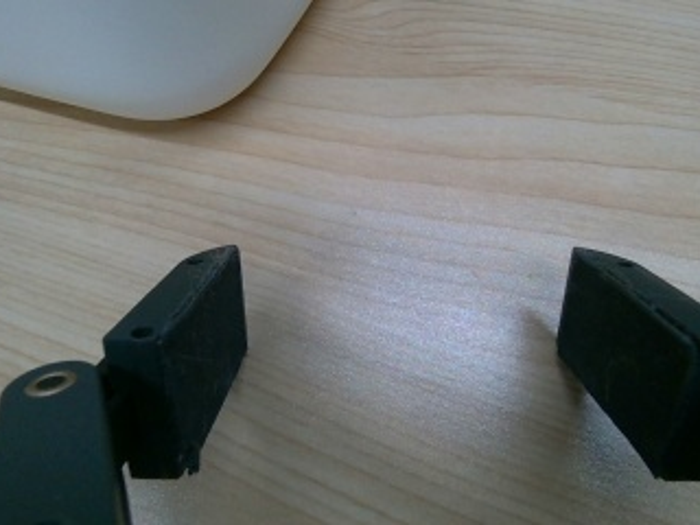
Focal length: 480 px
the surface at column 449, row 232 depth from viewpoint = 11.8 cm
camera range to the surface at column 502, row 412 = 9.7 cm
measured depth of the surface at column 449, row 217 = 12.0 cm
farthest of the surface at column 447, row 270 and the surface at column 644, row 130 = the surface at column 644, row 130
